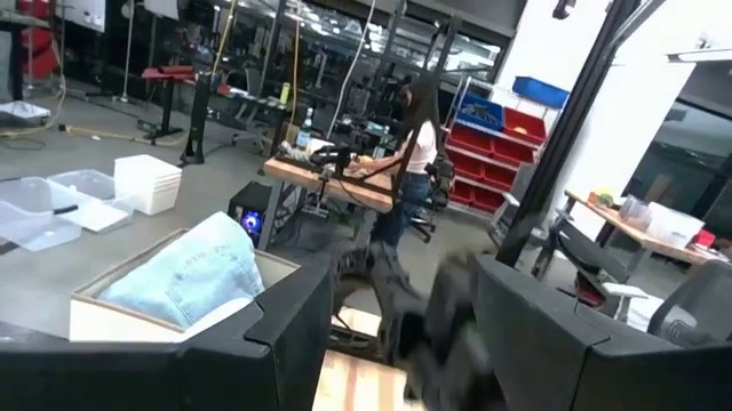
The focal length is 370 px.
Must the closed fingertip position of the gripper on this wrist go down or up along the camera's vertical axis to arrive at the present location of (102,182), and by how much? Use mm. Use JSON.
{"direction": "up", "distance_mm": 227}

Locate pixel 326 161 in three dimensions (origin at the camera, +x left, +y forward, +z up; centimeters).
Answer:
(25.9, 223.7, 29.1)

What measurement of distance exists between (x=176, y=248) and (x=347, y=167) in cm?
181.6

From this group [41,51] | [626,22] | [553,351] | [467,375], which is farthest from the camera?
[41,51]

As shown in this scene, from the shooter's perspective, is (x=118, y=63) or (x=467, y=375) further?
(x=118, y=63)

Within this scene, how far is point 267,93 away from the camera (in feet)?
15.987

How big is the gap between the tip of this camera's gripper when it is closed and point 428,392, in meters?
0.236

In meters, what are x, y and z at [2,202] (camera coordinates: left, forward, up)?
(2.159, 2.161, 0.042)

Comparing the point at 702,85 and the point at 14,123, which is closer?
the point at 14,123

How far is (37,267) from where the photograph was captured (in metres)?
2.074

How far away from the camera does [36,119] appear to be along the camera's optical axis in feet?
12.407

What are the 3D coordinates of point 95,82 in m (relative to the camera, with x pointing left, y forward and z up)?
(3.649, 4.878, 1.695)

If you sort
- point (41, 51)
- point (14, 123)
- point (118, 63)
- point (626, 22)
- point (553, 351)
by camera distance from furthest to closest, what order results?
point (118, 63), point (41, 51), point (14, 123), point (626, 22), point (553, 351)

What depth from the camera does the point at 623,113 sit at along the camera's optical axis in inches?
151.26

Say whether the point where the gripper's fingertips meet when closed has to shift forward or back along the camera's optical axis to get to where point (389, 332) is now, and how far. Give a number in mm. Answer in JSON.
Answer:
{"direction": "forward", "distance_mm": 273}

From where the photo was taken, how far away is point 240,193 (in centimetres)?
242.3

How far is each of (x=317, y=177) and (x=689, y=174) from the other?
192.53 inches

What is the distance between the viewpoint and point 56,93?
14.978ft

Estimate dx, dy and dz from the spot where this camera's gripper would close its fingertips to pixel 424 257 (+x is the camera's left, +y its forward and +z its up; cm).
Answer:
(-54.1, 358.6, -45.6)

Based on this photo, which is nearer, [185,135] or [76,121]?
[76,121]

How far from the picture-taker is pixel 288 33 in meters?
4.776

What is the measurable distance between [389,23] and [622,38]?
4.604m

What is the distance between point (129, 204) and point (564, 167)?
3.064m

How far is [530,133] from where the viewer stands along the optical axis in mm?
5058

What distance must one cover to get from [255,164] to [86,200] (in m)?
2.397

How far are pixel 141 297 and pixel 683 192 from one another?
19.334ft

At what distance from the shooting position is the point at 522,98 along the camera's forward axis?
5.000 metres
